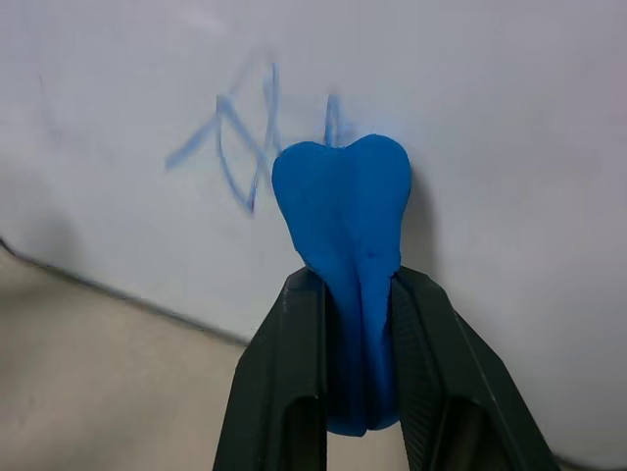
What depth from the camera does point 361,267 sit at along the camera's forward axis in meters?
0.09

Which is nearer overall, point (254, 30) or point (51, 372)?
point (254, 30)

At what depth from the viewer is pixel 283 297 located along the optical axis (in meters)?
0.08

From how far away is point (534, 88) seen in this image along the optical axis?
0.09 meters

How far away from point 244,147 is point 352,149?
41 mm

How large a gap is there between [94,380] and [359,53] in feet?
0.54

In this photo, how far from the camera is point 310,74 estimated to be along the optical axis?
0.332 ft

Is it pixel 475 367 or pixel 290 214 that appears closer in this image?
pixel 475 367

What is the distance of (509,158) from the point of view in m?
0.10

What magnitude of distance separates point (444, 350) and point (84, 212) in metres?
0.16

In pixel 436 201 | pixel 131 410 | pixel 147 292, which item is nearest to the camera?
pixel 436 201

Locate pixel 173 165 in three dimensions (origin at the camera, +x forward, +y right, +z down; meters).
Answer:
(0.133, -0.046, -0.024)

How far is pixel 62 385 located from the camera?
0.16 metres

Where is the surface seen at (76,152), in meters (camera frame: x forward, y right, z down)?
(0.144, -0.087, -0.031)

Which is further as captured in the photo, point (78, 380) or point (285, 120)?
point (78, 380)

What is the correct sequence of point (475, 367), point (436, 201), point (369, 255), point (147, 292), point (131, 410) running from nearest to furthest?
point (475, 367) < point (369, 255) < point (436, 201) < point (131, 410) < point (147, 292)

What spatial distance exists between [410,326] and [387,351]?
0.57 inches

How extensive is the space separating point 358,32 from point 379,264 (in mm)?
55

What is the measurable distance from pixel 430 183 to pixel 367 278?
0.04m

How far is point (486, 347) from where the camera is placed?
67 mm

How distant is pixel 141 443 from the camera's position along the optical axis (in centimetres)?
14.9

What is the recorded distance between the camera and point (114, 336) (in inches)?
6.97

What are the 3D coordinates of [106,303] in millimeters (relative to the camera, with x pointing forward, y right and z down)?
(188, -99, 33)
